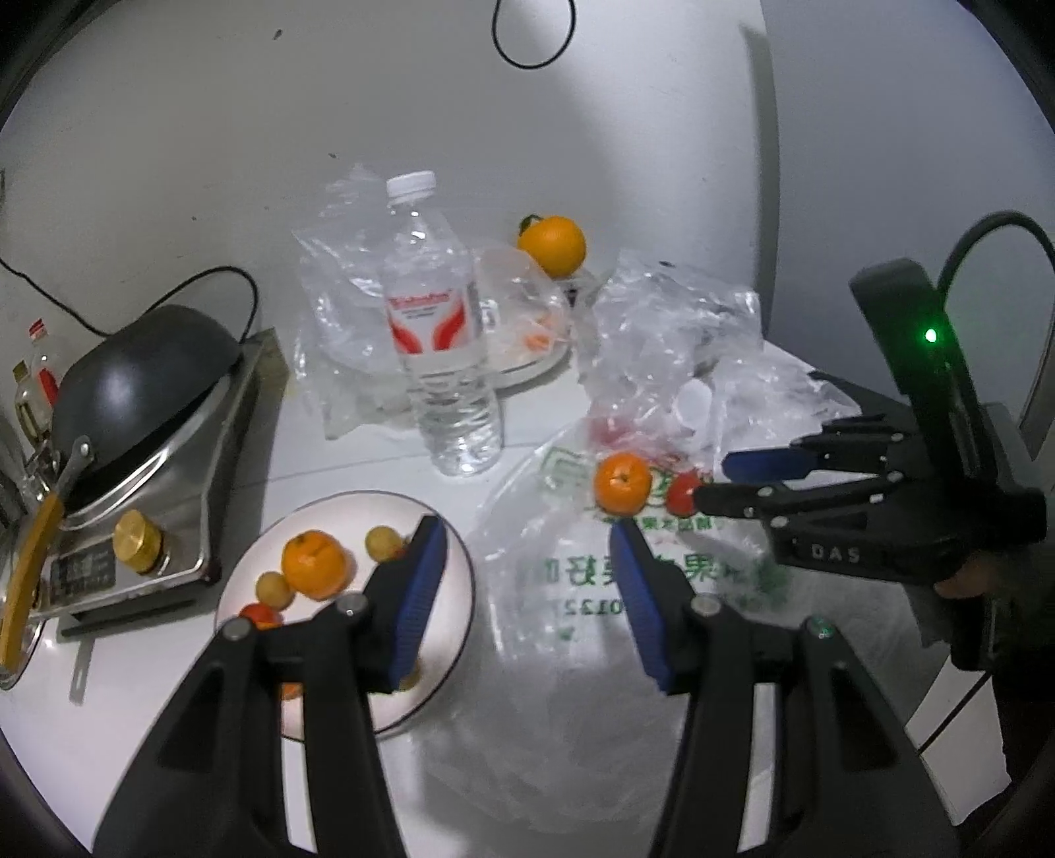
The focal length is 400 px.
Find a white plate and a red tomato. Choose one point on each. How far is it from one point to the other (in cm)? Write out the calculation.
White plate: pixel (346, 517), depth ≈ 26.3 cm
Red tomato: pixel (679, 495), depth ≈ 25.5 cm
Difference in the image plane ≈ 23.1 cm
Depth difference = 26.3 − 25.5 = 0.8 cm
Straight-line distance = √(difference in the image plane² + depth difference²) = √(23.1² + 0.8²) = 23.1 cm
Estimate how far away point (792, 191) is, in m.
0.436
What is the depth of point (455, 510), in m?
0.295
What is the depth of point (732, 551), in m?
0.230
